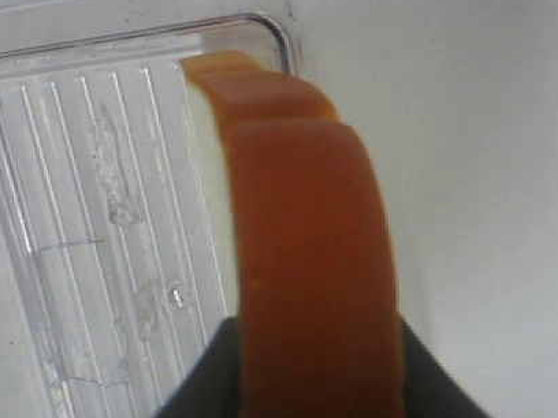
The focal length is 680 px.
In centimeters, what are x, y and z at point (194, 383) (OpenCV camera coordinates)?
(-1.2, 2.4, 9.6)

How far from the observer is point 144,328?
243mm

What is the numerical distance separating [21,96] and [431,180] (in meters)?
0.137

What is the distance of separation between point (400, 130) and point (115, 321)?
0.397 ft

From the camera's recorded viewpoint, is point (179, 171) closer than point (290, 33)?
No

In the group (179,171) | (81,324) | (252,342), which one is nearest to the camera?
(252,342)

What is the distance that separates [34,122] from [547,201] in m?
0.165

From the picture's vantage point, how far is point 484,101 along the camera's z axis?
0.194 metres

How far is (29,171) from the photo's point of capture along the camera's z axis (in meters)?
0.237

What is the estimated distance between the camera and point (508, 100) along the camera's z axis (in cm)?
19.2

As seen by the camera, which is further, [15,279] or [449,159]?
[15,279]

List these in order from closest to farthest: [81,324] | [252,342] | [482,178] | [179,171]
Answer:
[252,342], [482,178], [179,171], [81,324]

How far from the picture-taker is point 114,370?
0.826 feet

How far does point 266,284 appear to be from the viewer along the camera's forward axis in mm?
81

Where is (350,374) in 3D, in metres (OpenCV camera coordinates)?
(0.008, 0.019, 0.080)

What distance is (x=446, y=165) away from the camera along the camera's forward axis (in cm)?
20.2

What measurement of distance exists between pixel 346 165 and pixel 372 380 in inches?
1.04

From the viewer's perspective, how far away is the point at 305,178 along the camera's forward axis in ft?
0.280

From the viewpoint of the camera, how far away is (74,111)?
0.227m

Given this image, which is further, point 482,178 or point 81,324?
point 81,324

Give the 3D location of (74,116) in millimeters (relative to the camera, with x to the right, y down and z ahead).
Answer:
(-67, -30, 227)

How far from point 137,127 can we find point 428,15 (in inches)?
3.85

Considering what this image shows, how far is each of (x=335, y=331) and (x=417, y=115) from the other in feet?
0.432
